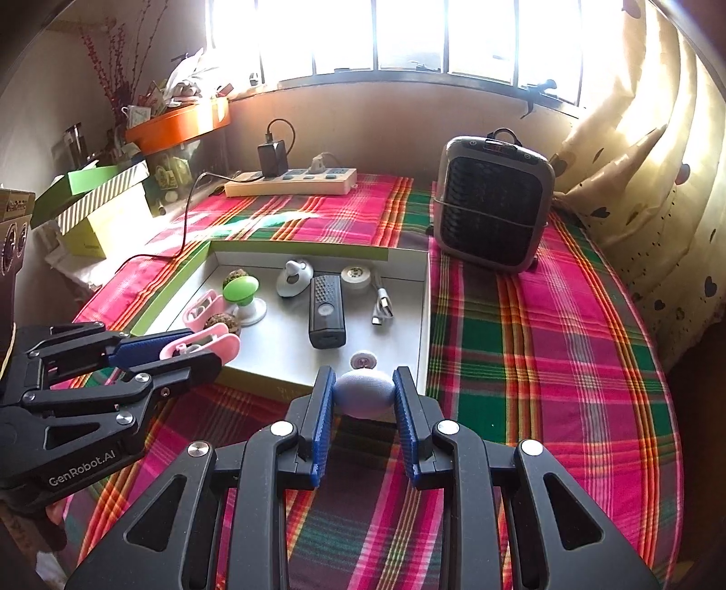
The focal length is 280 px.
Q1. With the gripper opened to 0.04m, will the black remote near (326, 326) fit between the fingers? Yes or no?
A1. yes

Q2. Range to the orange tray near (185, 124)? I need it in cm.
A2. approximately 40.2cm

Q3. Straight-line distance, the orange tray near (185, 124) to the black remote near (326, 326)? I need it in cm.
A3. approximately 55.4cm

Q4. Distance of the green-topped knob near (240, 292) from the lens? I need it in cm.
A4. approximately 21.9cm

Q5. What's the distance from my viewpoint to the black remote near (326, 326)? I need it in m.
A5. approximately 0.199m

